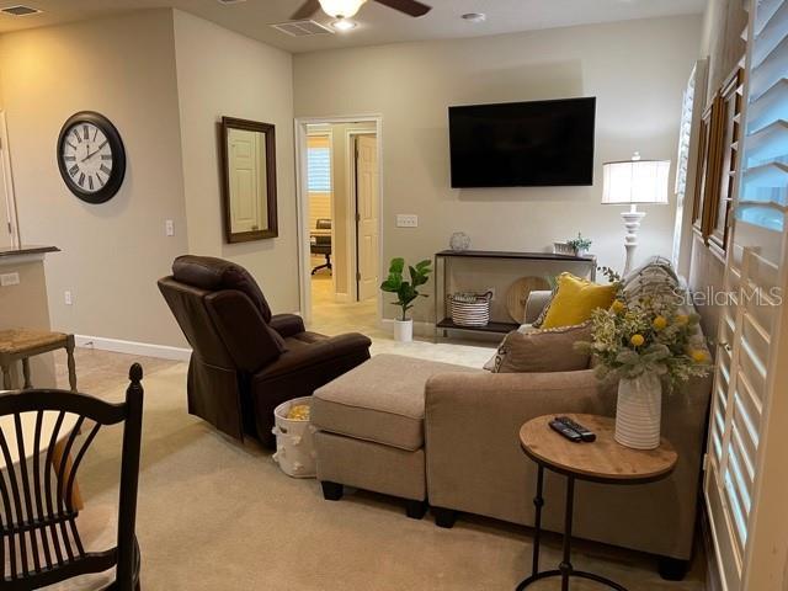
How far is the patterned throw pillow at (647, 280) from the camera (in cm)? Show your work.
Opposite edges: (619, 294), (684, 294)
Actual size parallel to the image plane ≈ 31.2 cm
Size in the image = 684 - 619 = 65 px
Focal length ≈ 610 px
Distance = focal length · actual size / size in the image = 610 · 31.2 / 65 = 292.8 cm
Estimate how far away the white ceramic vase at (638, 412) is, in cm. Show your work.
Opposite edges: (645, 374), (641, 450)
Actual size parallel to the image plane ≈ 23.4 cm
Size in the image = √((645 - 641)² + (450 - 374)²) = 76 px
Distance = focal length · actual size / size in the image = 610 · 23.4 / 76 = 187.8 cm
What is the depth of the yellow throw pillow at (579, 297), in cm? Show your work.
Opposite edges: (540, 328), (618, 285)
Actual size parallel to the image plane ≈ 43.4 cm
Size in the image = √((618 - 540)² + (328 - 285)²) = 89 px
Distance = focal length · actual size / size in the image = 610 · 43.4 / 89 = 297.5 cm
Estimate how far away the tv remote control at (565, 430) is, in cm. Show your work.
Opposite edges: (548, 423), (581, 439)
Actual size parallel to the image plane ≈ 11.8 cm
Size in the image = √((581 - 548)² + (439 - 423)²) = 37 px
Distance = focal length · actual size / size in the image = 610 · 11.8 / 37 = 194.5 cm
